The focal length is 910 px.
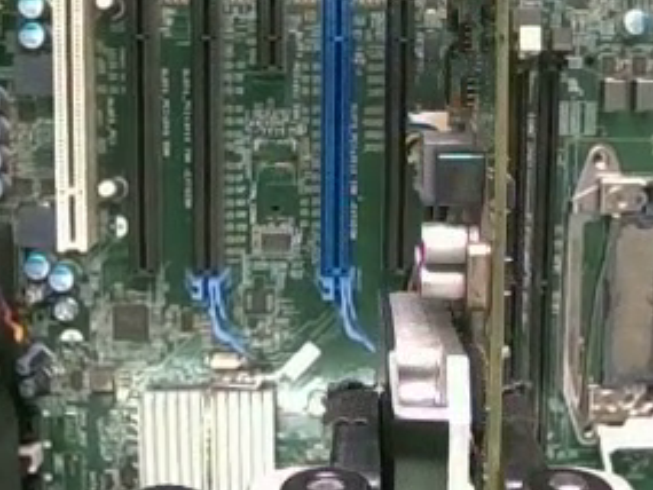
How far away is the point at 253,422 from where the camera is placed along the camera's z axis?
0.998 ft

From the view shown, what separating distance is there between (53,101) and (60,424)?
0.348 feet

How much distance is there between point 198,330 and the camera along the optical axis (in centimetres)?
30.2

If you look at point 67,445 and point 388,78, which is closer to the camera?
point 388,78

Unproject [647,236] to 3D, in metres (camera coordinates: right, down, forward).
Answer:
(0.107, -0.003, 0.296)

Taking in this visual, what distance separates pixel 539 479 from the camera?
0.115 m

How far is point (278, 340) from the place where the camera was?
302 mm

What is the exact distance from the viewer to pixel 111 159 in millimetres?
290

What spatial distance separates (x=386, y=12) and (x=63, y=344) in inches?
5.91

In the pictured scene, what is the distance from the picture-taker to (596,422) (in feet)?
0.998

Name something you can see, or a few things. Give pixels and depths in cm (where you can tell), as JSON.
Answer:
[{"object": "gpu", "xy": [498, 159]}, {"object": "motherboard", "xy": [216, 271], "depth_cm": 28.9}]

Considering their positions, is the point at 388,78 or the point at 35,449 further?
the point at 35,449

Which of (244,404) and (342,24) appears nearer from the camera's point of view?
(342,24)

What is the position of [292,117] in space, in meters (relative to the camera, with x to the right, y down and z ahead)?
(-0.011, -0.041, 0.288)

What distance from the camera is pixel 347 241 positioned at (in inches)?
11.52

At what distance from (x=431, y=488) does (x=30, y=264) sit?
197 millimetres

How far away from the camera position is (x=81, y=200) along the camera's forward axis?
279 millimetres

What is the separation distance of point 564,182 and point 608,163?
0.016 meters
